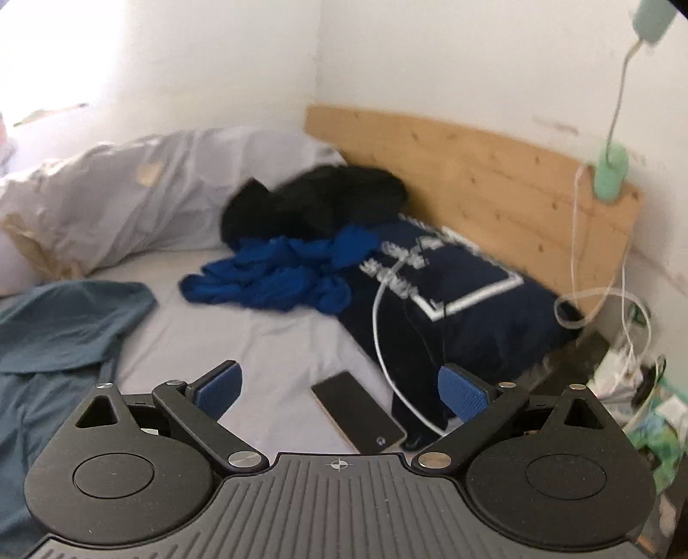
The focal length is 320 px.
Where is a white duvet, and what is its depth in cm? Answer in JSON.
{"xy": [129, 189], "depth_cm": 71.8}
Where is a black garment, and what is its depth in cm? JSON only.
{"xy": [318, 202], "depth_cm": 76.9}
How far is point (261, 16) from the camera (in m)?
1.036
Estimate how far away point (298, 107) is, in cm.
136.6
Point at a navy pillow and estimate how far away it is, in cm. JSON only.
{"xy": [465, 310], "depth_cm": 44.3}
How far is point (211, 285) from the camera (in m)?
0.671
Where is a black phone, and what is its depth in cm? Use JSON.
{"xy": [359, 413], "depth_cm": 43.8}
